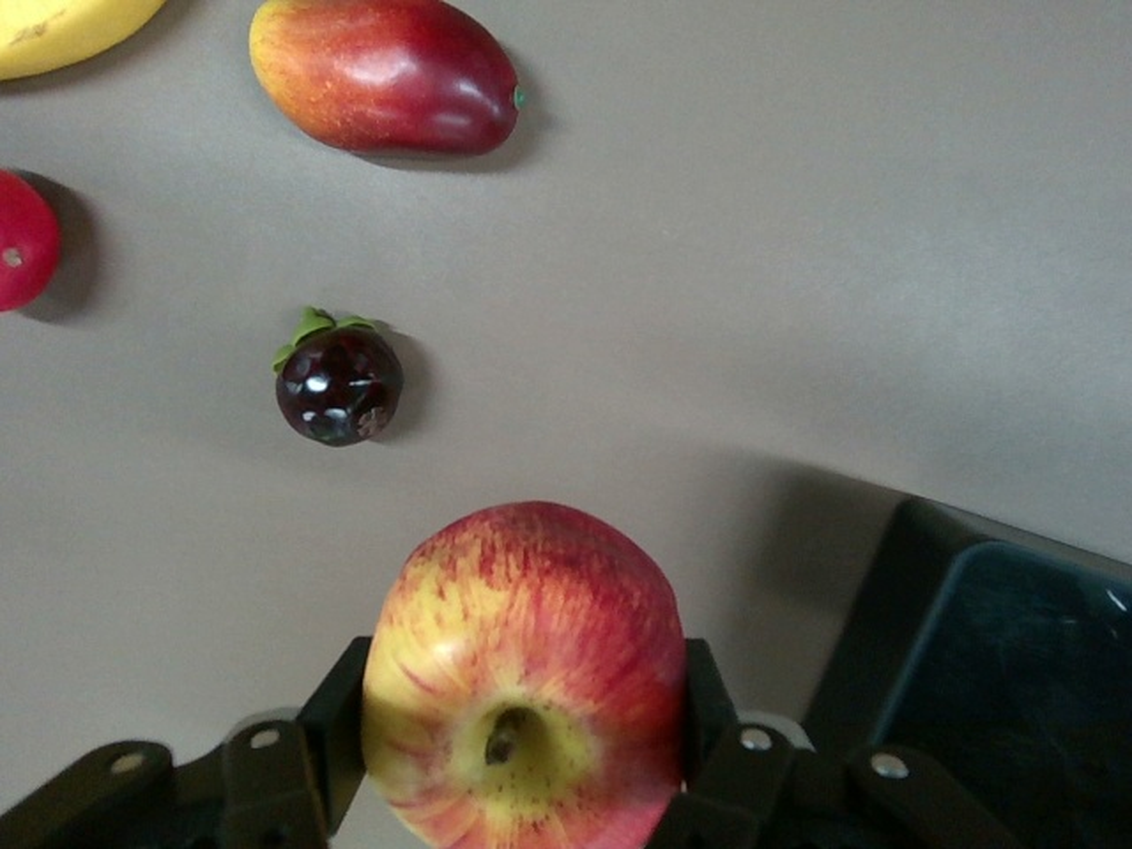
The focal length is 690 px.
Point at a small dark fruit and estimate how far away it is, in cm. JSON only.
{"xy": [338, 382], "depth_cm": 32.3}
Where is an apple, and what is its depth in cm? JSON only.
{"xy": [527, 680], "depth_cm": 12.7}
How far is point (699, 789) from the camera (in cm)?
9.5
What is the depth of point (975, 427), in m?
0.355
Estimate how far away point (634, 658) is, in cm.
12.9
